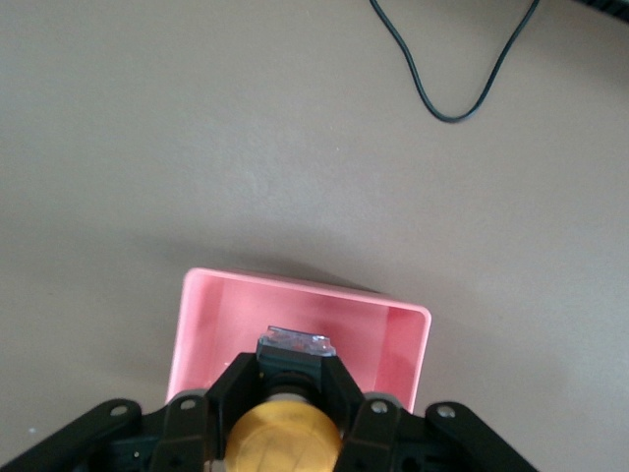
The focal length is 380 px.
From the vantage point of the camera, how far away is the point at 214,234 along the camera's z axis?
28.5 cm

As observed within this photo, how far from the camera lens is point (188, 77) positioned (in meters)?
0.280

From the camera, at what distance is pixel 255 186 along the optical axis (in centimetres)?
28.5

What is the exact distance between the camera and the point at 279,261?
0.942 ft

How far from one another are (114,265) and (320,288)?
0.546 ft

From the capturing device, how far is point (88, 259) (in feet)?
0.930

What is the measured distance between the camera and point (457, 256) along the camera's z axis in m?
0.290

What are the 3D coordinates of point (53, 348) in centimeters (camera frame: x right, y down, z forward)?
(-20.0, 8.4, 28.5)

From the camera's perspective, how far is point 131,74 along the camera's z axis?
27.9 centimetres

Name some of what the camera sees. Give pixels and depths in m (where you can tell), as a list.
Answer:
- yellow button (285,439): 0.114 m
- black cable (451,119)
- pink-red box (202,324): 0.248 m

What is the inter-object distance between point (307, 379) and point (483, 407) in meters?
0.217

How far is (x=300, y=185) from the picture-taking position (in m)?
0.285

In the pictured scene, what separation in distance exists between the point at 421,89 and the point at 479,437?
24.8cm

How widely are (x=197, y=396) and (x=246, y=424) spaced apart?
18 millimetres

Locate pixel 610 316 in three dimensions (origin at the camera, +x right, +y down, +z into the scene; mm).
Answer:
(230, 62, 295)
